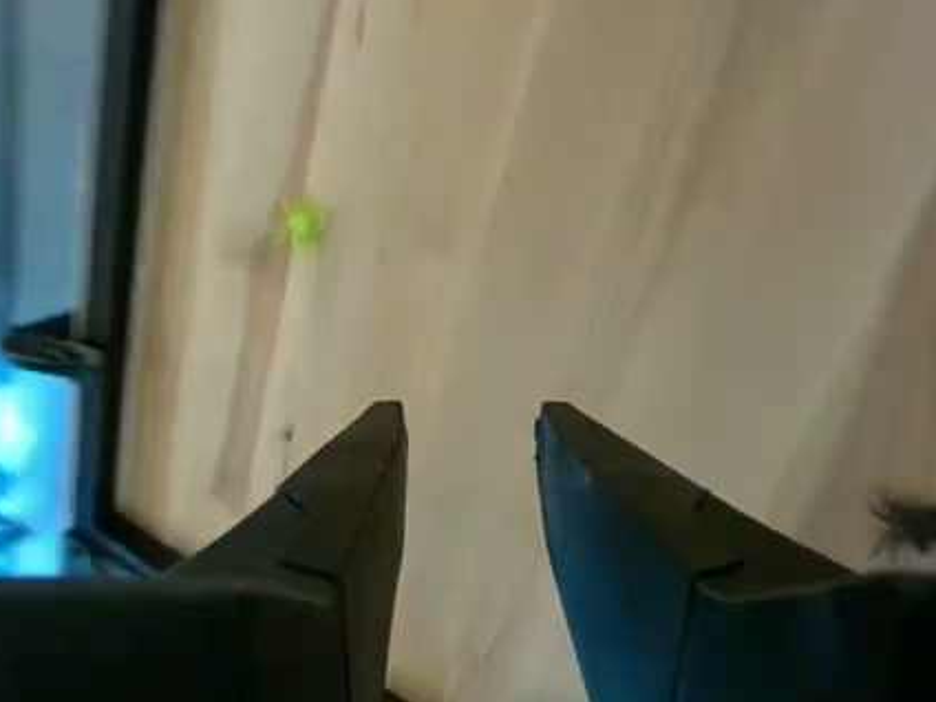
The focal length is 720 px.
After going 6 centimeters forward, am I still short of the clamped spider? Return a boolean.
true

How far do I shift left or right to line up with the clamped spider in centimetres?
16.0 centimeters right

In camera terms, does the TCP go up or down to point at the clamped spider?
down

